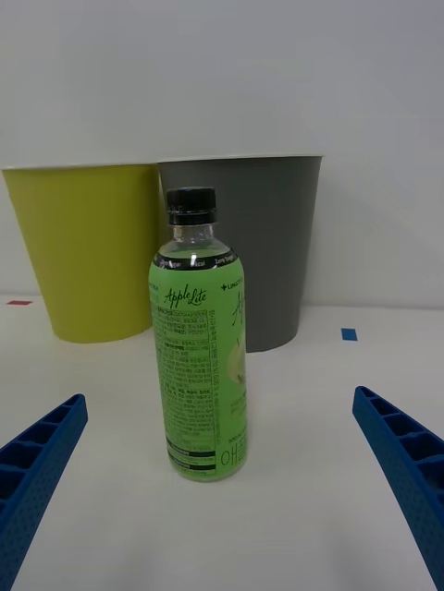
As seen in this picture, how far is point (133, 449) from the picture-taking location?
300 mm

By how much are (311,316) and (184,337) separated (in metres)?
0.369

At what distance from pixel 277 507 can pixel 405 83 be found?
51.5 centimetres

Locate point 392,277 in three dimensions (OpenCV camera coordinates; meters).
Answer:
(0.269, -0.032, 0.559)

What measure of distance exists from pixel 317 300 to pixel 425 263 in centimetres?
16.8

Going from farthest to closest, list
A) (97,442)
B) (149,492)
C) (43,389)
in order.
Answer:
(43,389) > (97,442) > (149,492)

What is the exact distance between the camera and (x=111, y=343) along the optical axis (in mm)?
485

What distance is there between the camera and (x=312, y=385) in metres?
0.379

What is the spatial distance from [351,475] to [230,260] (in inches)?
7.26

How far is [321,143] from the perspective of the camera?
0.508 metres

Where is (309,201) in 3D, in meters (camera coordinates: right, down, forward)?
(0.103, -0.109, 0.411)

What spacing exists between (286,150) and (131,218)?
0.244 meters

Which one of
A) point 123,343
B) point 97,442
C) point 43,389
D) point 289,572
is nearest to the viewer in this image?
point 289,572

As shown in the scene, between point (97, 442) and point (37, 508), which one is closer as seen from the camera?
point (37, 508)

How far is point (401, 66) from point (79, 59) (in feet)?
1.468

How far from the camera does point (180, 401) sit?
24.2cm

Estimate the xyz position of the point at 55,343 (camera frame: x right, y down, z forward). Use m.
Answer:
(-0.220, 0.062, 0.490)

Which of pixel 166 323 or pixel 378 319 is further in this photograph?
pixel 378 319

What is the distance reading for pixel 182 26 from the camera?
0.488m

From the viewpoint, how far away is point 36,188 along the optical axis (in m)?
0.394

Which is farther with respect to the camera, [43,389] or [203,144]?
[203,144]

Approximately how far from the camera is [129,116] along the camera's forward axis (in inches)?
21.43

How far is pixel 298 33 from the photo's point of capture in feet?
1.528
